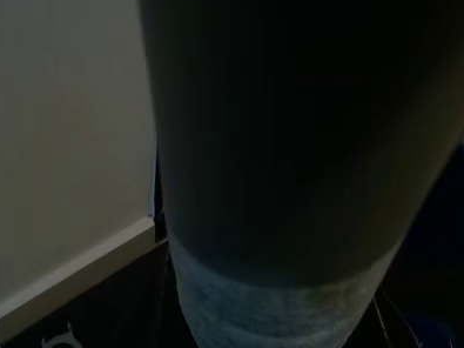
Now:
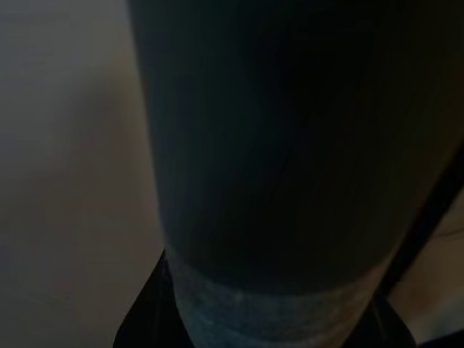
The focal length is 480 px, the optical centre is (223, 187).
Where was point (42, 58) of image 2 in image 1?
out of view
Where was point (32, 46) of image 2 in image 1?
out of view
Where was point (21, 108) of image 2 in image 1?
out of view
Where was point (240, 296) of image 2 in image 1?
on the gripper
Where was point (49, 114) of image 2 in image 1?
out of view
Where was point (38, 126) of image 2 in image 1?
out of view
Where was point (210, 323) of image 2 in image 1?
on the gripper
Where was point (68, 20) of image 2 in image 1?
out of view
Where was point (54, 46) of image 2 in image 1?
out of view
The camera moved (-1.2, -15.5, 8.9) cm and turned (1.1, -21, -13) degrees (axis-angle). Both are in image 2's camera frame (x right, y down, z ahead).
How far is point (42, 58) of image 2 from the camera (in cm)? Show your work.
Match in image 1: out of view, so can't triangulate
Depth: about 19.3 cm
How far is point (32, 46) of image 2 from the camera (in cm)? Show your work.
Match in image 1: out of view, so can't triangulate
Depth: about 18.8 cm
